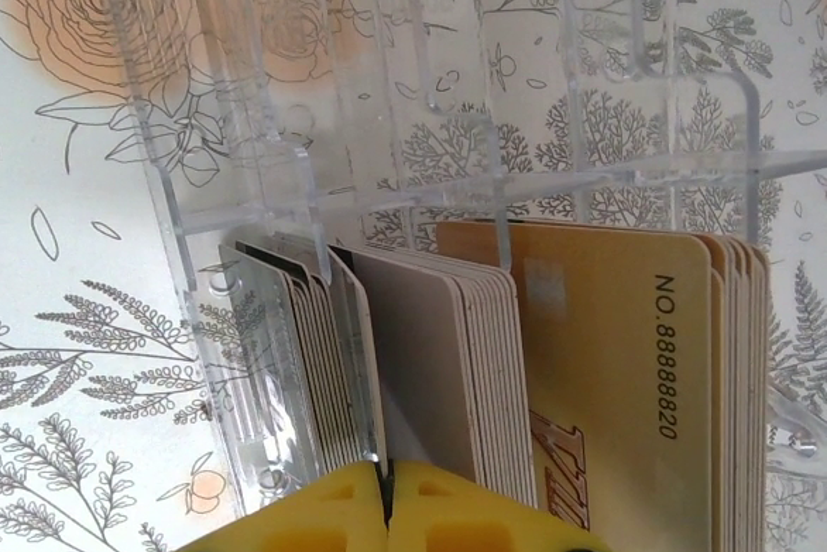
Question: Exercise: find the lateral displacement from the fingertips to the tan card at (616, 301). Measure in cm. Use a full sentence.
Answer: With respect to the gripper tips, the lateral displacement of the tan card at (616, 301) is 3.5 centimeters right.

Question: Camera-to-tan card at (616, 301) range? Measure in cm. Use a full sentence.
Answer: From the viewpoint of this photo, the tan card at (616, 301) is 8.4 centimeters away.

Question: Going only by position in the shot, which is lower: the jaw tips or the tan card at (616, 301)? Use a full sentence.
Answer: In the shot, the jaw tips appear lower than the tan card at (616, 301).

